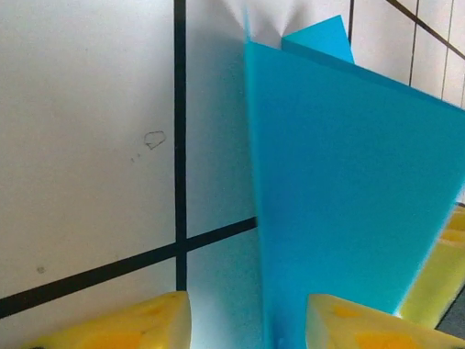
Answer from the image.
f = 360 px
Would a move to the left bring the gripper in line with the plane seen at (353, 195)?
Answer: No
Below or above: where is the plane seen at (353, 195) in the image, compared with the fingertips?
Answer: Above
